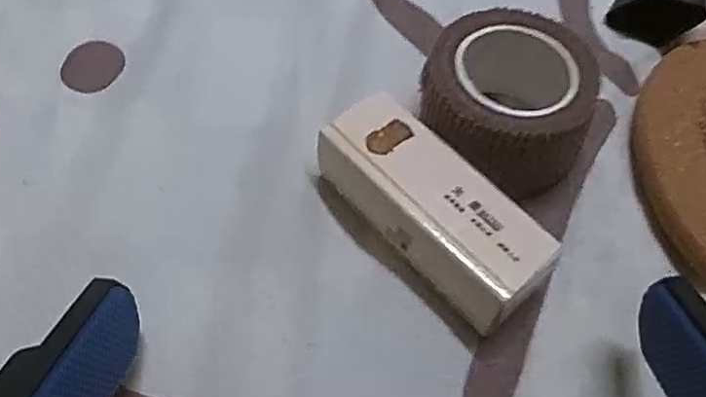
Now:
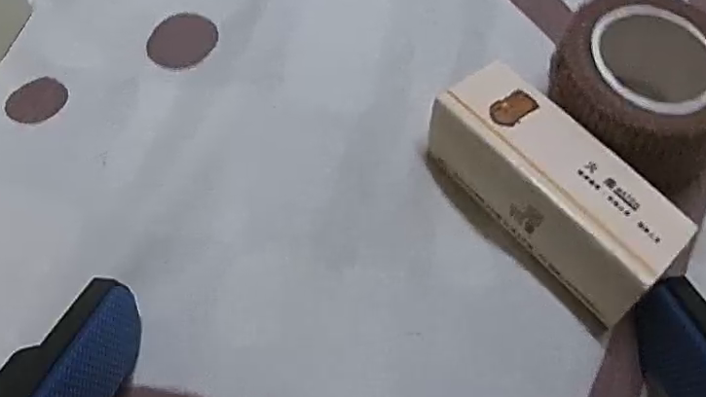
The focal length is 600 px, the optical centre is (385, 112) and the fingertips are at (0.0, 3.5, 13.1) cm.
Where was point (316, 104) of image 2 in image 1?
[215, 125]
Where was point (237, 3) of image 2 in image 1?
[143, 31]
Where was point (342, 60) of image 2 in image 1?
[237, 84]
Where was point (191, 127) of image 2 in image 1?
[104, 148]
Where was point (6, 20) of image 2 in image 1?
out of view
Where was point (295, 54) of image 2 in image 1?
[196, 78]
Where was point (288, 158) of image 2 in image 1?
[190, 175]
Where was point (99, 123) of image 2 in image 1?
[20, 144]
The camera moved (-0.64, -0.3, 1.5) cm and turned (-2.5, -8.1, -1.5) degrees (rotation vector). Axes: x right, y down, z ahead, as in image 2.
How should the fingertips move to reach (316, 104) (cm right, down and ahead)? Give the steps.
In image 1: (215, 125)
Lens distortion: too large to triangulate
Estimated depth ≈ 14.0 cm
Right of the camera = (x - centre x) · depth / focal length = (316 - 385) · 14.0 / 600 = -1.6 cm
Down from the camera = (y - centre y) · depth / focal length = (104 - 112) · 14.0 / 600 = -0.2 cm
Offset = (right, down, depth) - fingertips = (-1.6, -0.2, 14.0) - (0.0, 3.5, 13.1) = (-1.6, -3.7, 0.9) cm
Between the fingers? no
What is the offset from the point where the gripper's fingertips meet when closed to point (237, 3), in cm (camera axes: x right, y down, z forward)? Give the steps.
In image 1: (143, 31)
Lens distortion: too large to triangulate
Estimated depth ≈ 16.2 cm
Right of the camera ≈ -4.1 cm
Down from the camera ≈ -3.1 cm
Offset = (right, down, depth) - fingertips = (-4.1, -3.1, 16.2) - (0.0, 3.5, 13.1) = (-4.1, -6.6, 3.1) cm
Between the fingers? no
